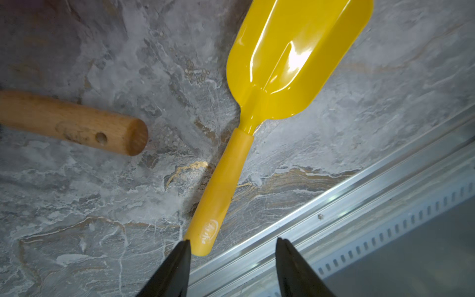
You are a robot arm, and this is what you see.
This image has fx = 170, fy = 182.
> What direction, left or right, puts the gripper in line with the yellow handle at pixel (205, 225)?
left
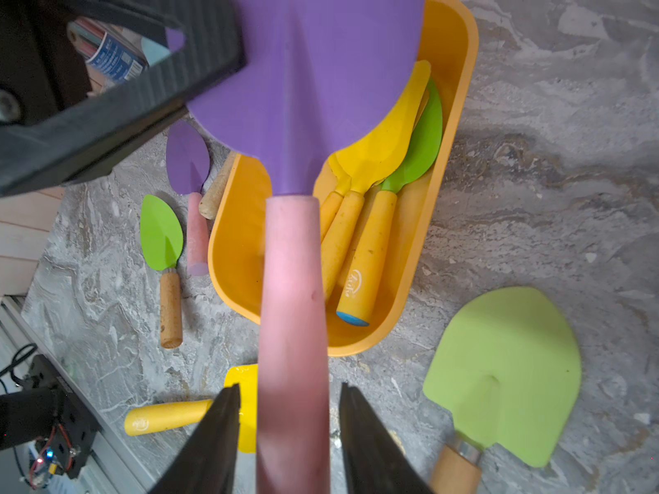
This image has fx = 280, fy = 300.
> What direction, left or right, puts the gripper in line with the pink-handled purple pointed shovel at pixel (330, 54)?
right
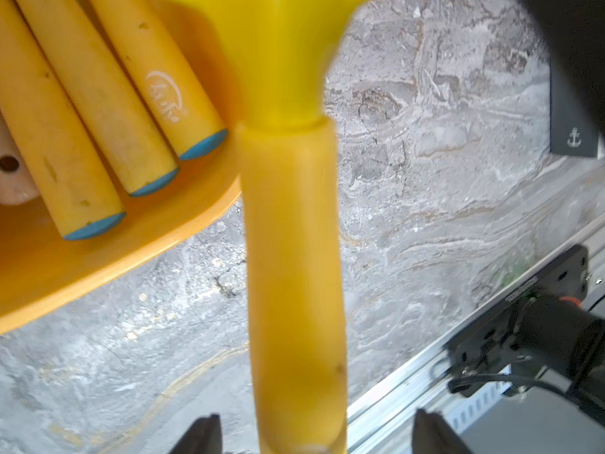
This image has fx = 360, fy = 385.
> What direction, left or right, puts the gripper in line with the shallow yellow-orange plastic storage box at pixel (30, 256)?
left
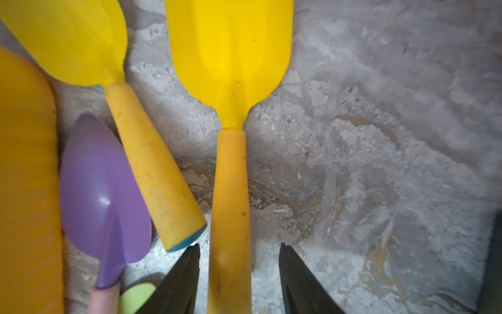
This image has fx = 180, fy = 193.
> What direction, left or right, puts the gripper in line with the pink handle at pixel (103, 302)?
left
